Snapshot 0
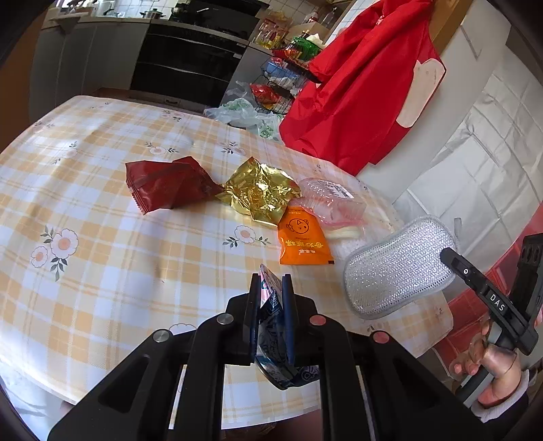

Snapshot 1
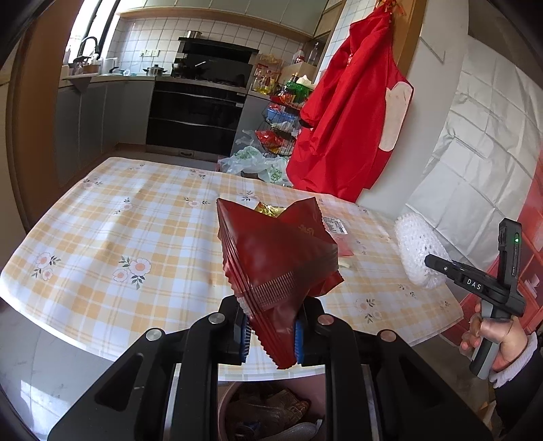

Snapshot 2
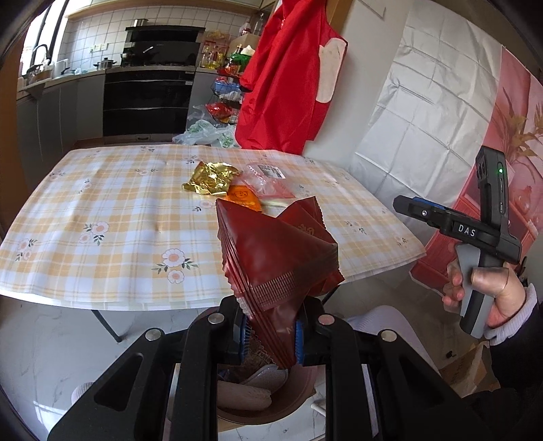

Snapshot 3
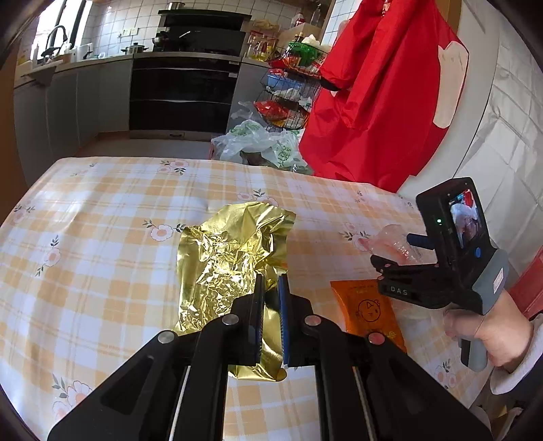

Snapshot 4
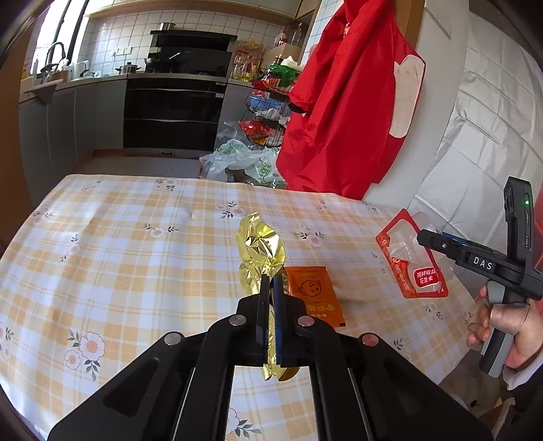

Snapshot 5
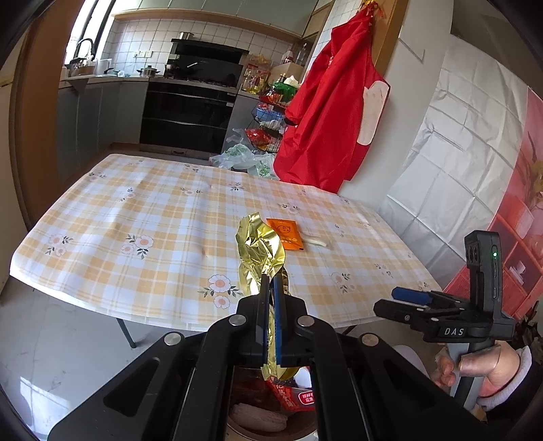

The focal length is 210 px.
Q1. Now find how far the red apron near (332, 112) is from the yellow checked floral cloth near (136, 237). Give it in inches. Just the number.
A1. 28.7

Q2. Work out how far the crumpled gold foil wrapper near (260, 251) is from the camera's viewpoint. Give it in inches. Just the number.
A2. 5.8

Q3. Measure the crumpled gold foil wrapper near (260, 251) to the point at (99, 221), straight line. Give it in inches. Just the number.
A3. 15.9

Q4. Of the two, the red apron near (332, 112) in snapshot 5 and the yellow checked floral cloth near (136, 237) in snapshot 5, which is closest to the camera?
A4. yellow checked floral cloth

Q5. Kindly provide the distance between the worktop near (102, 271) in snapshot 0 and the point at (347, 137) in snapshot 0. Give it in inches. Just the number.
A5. 25.5

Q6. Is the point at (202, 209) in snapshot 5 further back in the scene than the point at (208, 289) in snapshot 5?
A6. yes

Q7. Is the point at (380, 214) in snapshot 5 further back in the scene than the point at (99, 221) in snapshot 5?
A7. yes

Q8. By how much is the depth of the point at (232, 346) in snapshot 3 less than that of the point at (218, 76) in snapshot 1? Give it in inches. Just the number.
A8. 67.5

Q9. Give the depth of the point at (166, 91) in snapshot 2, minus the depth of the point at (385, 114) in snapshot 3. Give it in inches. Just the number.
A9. 42.6

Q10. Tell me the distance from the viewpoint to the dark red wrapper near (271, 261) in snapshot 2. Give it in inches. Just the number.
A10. 3.4

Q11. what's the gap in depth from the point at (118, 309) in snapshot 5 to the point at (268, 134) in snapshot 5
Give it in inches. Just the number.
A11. 50.6

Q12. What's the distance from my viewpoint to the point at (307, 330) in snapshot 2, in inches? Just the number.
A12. 3.0

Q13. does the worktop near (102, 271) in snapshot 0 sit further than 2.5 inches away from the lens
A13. yes

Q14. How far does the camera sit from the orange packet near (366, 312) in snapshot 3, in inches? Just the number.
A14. 8.3

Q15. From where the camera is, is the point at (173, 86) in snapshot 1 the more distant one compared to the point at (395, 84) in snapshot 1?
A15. yes

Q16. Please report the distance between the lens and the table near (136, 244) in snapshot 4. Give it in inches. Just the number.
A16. 11.5

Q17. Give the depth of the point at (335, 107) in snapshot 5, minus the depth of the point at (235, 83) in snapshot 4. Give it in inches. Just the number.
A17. -30.2

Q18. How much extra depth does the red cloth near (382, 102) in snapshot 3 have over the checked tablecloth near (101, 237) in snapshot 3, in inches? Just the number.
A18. 6.0

